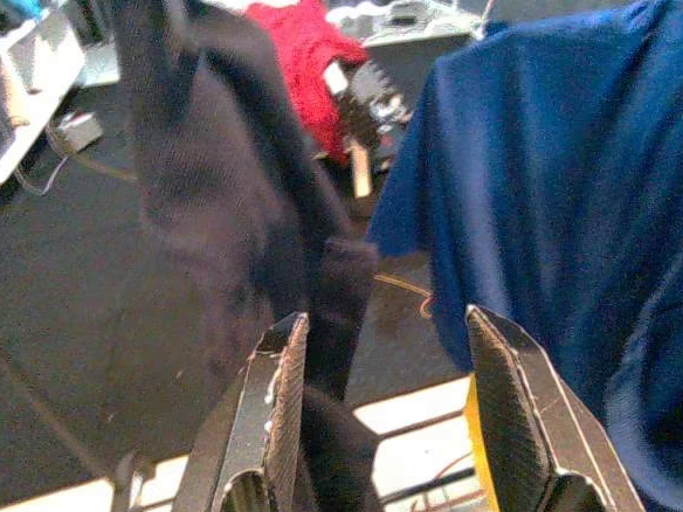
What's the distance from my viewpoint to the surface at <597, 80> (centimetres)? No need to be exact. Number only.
32
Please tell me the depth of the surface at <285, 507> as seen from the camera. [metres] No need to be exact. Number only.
0.09
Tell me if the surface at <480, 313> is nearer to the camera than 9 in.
yes
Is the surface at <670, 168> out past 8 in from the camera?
yes
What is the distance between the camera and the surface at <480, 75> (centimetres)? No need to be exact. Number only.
37
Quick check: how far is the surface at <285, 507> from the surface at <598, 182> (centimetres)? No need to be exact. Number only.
34
